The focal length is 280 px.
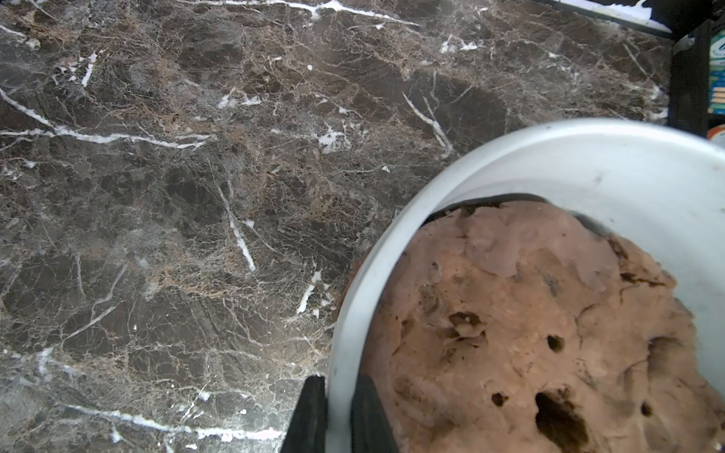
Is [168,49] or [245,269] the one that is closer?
[245,269]

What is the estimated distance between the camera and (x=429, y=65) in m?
0.323

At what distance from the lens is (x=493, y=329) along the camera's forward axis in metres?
0.116

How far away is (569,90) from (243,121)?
0.360m

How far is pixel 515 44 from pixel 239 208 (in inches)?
13.98

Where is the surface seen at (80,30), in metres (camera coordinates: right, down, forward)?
(-0.304, -0.197, 0.281)

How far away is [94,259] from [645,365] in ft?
1.193

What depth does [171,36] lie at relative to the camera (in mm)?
292

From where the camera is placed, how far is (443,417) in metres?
0.110

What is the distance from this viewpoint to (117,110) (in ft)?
0.871

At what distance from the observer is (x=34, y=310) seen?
0.705 ft

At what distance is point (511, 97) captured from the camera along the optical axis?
327 millimetres

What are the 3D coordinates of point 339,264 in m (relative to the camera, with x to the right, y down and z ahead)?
(-0.022, 0.033, 0.259)

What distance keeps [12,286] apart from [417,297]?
1.098ft

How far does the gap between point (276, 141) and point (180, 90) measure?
11.3 cm

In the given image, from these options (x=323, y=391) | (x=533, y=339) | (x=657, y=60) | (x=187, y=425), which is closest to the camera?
(x=323, y=391)

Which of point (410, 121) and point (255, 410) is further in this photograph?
point (410, 121)

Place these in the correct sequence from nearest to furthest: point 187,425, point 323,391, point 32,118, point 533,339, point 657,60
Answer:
point 323,391, point 533,339, point 187,425, point 32,118, point 657,60

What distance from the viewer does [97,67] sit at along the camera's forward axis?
0.274 m

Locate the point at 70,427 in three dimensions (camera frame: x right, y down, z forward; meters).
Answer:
(-0.226, 0.146, 0.200)

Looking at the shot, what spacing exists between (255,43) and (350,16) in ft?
0.367

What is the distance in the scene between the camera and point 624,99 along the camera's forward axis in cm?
34.5

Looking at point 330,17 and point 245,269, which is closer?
point 245,269
